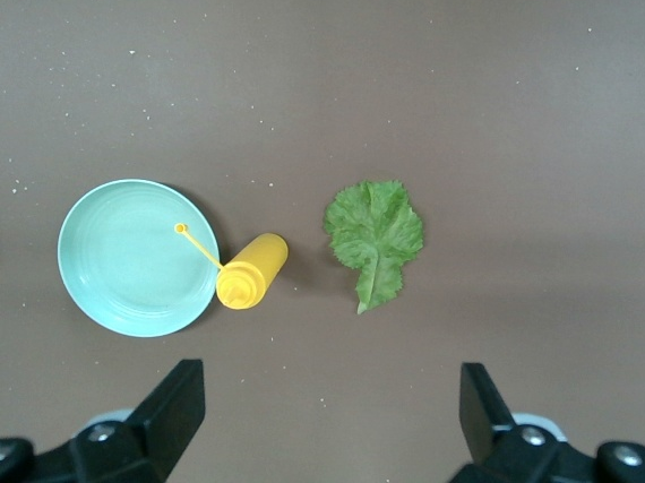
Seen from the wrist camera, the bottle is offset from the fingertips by 98 mm to the left.
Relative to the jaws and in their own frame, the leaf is 25 mm to the right, 1 mm up and 377 mm forward.
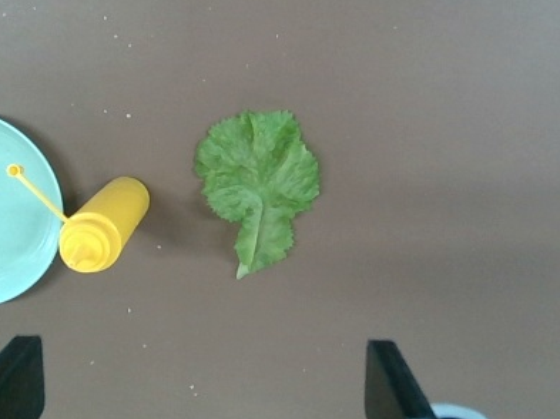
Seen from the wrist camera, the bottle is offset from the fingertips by 98 mm to the left.
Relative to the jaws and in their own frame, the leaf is 25 mm to the right, 1 mm up and 377 mm forward.
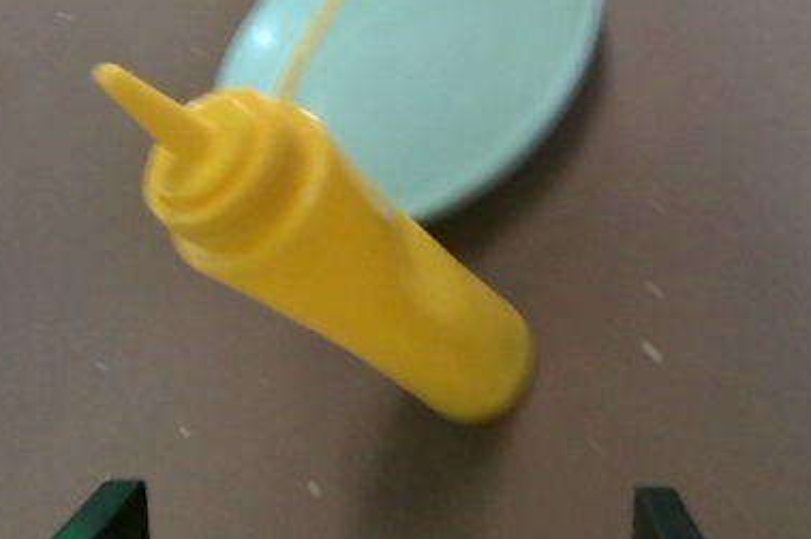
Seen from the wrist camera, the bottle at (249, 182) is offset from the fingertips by 34 mm to the left.
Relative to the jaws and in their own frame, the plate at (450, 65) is 12 mm to the right, 97 mm up and 229 mm forward.
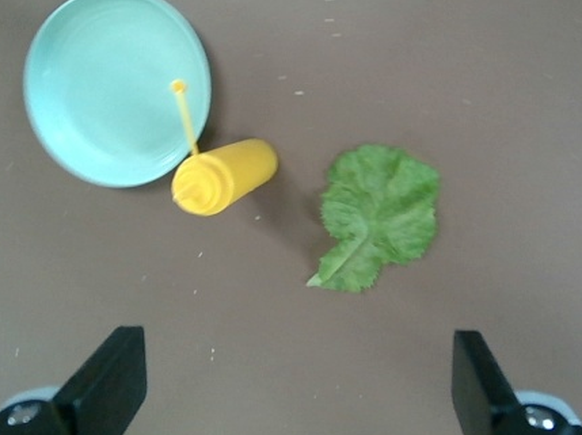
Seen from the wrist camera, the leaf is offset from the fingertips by 56 mm to the right.
